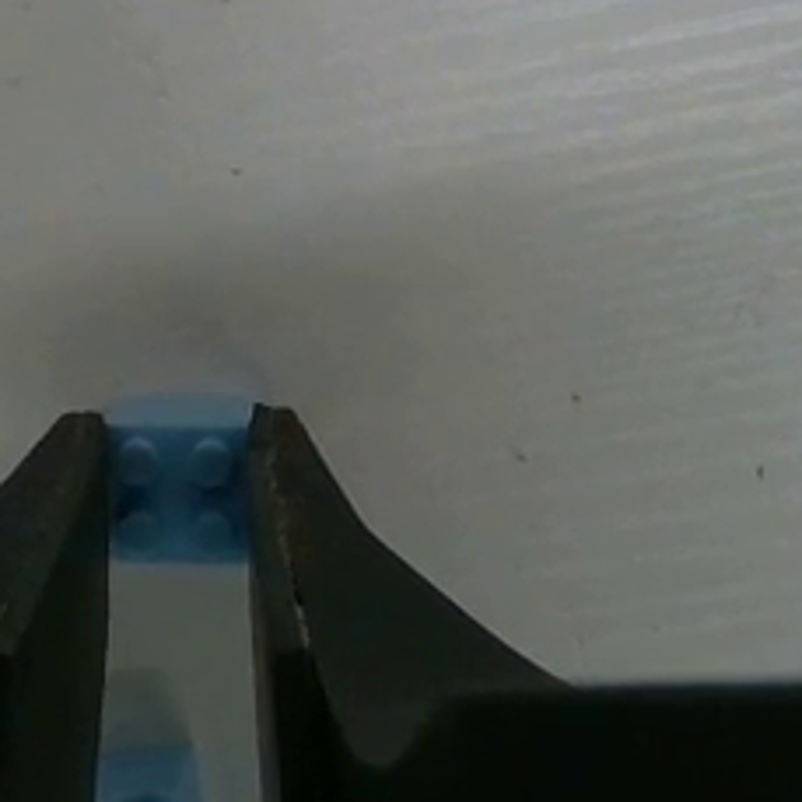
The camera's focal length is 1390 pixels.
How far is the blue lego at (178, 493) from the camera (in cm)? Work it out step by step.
Physical size: about 1.8 cm
Endpoints: (178, 397), (178, 562)
Apparent size = 562 - 397 = 165 px
Depth = focal length * physical size / apparent size = 1390 * 1.8 / 165 = 15.2 cm
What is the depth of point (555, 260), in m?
0.147
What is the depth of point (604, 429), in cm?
15.0
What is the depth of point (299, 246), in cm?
15.1
